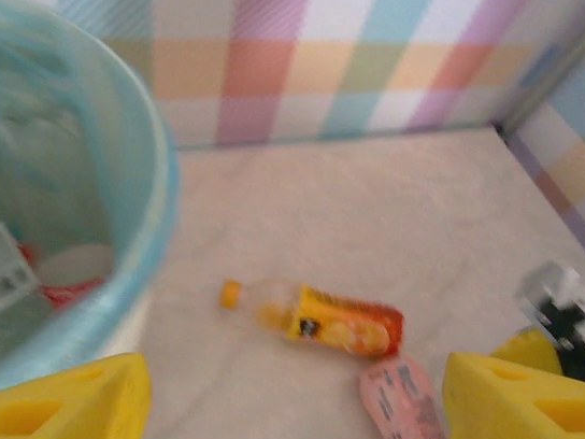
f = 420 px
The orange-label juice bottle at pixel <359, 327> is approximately 53 millimeters in width.
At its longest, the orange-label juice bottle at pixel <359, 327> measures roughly 199 millimeters.
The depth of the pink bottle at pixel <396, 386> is 417 millimeters.
